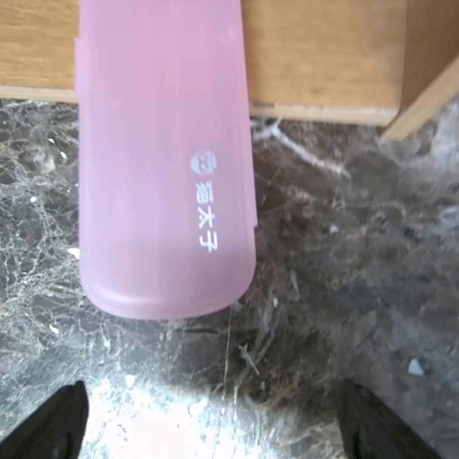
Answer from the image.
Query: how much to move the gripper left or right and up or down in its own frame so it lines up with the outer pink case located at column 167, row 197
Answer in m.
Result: left 0.018, up 0.044
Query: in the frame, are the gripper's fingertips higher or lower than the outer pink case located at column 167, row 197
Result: lower
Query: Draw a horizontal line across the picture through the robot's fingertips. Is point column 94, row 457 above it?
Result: no
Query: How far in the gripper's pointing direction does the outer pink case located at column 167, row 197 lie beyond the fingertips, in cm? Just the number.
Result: 5.1
